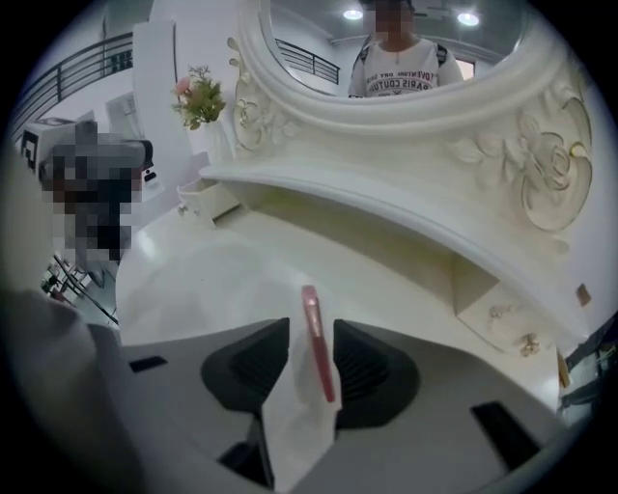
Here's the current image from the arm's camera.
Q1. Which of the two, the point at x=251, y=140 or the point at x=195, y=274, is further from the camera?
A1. point at x=251, y=140

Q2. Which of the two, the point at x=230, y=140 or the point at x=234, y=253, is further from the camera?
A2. point at x=230, y=140

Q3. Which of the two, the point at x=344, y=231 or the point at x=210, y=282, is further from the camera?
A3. point at x=344, y=231

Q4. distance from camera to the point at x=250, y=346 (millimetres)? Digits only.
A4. 61

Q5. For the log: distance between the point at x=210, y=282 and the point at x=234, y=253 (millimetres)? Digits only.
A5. 53

